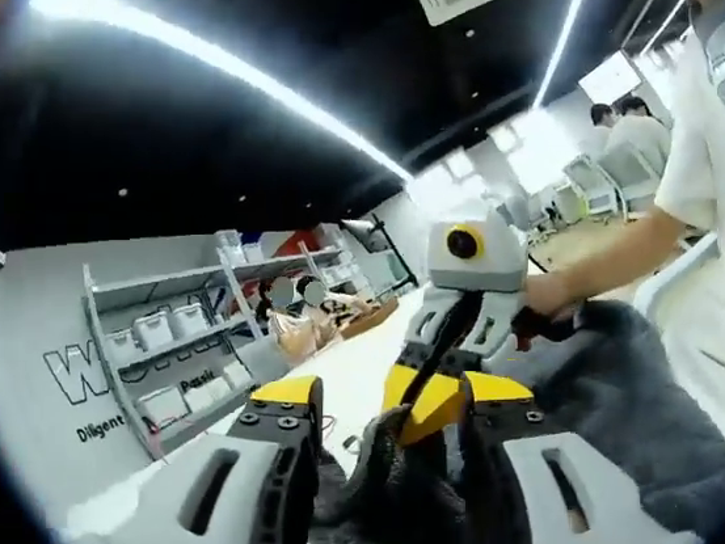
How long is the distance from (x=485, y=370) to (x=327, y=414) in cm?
46.4

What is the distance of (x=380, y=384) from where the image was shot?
0.540 metres

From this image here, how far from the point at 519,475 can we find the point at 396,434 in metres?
0.094

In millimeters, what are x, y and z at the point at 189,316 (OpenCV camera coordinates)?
(-1450, 385, 1976)

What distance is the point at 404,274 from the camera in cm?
222.6

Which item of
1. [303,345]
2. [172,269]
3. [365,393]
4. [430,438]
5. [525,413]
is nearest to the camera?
[525,413]

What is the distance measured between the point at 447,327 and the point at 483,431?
4.99 inches

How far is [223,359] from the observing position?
2.547m

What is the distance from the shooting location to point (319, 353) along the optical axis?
5.256ft

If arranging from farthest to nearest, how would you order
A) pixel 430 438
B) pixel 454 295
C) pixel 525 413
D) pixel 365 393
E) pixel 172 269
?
1. pixel 172 269
2. pixel 365 393
3. pixel 454 295
4. pixel 430 438
5. pixel 525 413

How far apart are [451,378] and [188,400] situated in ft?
7.845

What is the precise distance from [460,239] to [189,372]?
111.29 inches

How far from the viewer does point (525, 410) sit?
0.070 meters

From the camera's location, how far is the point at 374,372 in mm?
644

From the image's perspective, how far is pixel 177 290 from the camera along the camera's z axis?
2.289m

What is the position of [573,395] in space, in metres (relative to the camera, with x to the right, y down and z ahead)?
(0.178, 0.111, 0.171)

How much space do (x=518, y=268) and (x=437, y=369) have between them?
87 millimetres

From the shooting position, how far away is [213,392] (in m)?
1.980

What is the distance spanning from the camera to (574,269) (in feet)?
0.728

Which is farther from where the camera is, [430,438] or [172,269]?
[172,269]

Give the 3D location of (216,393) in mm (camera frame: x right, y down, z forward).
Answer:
(-1273, 1056, 1998)

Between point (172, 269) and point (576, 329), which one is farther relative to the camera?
point (172, 269)

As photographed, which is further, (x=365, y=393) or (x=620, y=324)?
(x=365, y=393)
